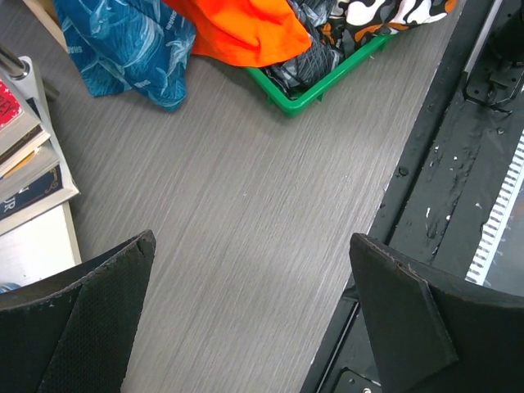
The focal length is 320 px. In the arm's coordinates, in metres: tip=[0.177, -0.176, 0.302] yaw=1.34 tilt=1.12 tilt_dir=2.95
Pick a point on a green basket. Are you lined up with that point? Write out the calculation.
Green basket: at (327, 86)
Going straight down, the gripper lands at: (274, 262)
Offset right in the image ≈ 0.074 m
Offset up in the image ≈ 0.221 m
Image right, in the arm's axes = (cos(yaw), sin(yaw)) = (cos(1.34), sin(1.34)) = (0.229, 0.973)
Image up, in the arm's axes = (-sin(yaw), cos(yaw)) = (-0.973, 0.229)
Move = offset right × image right + offset up × image up = 0.074 × (0.229, 0.973) + 0.221 × (-0.973, 0.229) = (-0.198, 0.123) m
Goal = tip + move = (0.177, -0.176) + (-0.198, 0.123) = (-0.021, -0.053) m
Distance to move = √((-0.198)² + 0.123²) = 0.233 m
Lined up (within 0.02 m)? 0.233 ≥ 0.02, so no
